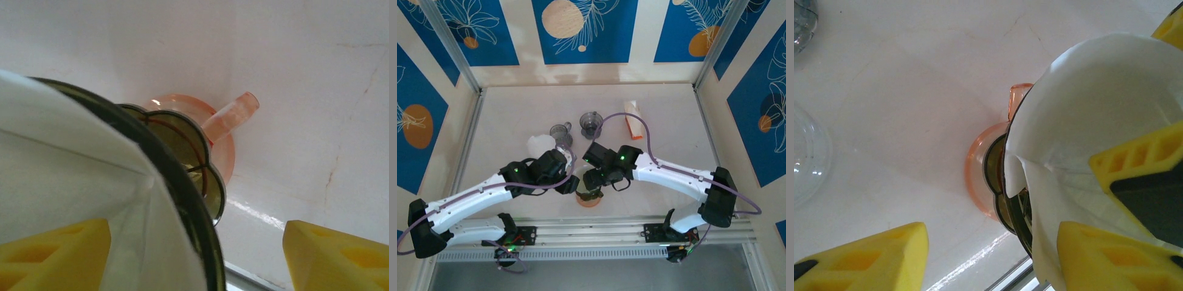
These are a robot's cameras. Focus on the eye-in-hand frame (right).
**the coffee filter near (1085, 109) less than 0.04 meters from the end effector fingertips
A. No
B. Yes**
A

